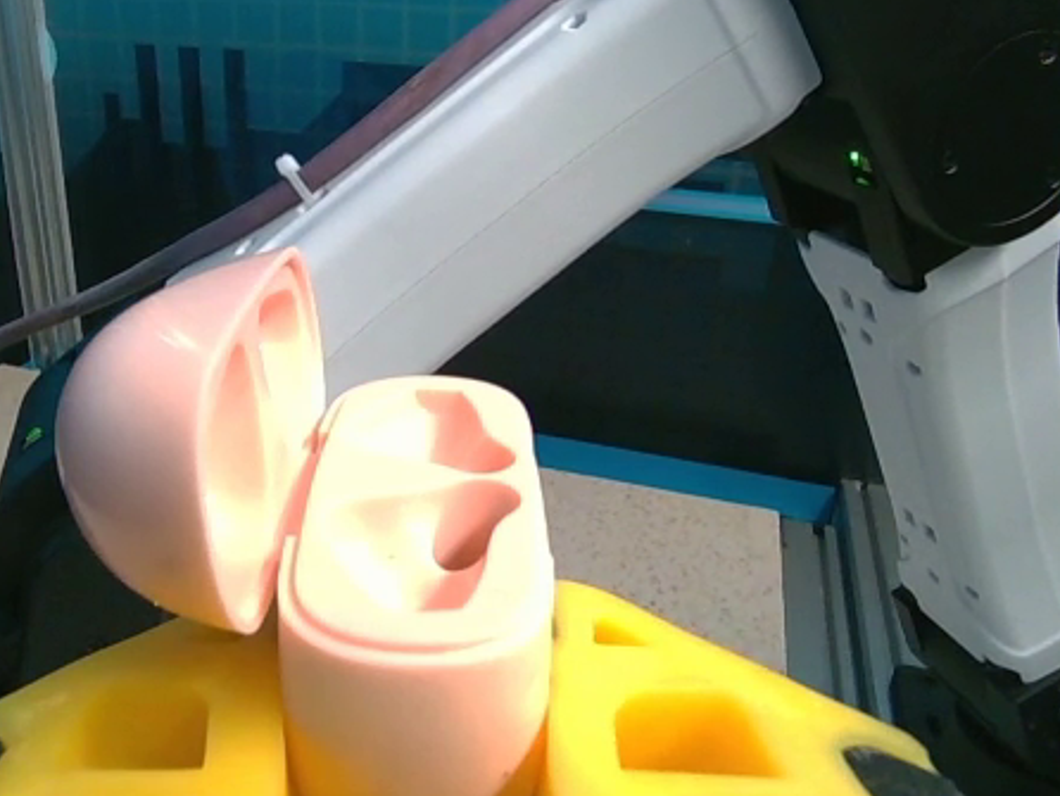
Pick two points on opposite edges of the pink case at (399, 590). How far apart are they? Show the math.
Physical span: about 4.4 cm
Edge pixels: (159, 293), (537, 761)
Apparent span = sqrt((537 - 159)^2 + (761 - 293)^2) = 602 px
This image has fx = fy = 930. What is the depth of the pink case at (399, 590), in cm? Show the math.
Distance = focal length * physical span / apparent span = 930 * 4.4 / 602 = 6.8 cm
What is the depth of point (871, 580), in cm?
60.5
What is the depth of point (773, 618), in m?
0.57
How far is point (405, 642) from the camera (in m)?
0.06
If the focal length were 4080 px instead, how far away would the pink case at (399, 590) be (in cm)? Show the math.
Distance = focal length * physical span / apparent span = 4080 * 4.4 / 602 = 29.8 cm
